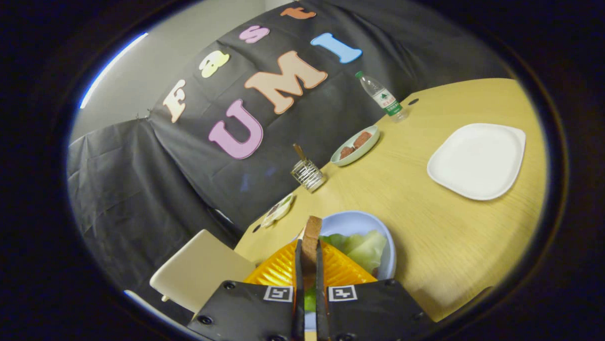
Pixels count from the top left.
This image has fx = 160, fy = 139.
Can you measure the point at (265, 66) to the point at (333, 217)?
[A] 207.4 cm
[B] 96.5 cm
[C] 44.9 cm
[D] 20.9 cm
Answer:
B
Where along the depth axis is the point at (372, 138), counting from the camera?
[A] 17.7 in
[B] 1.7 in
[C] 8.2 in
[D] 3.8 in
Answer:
A
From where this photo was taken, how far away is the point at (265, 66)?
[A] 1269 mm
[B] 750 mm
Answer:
B
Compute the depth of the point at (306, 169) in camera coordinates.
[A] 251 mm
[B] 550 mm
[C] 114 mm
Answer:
B
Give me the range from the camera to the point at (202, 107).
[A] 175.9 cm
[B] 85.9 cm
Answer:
B
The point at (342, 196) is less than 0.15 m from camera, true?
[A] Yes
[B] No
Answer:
B
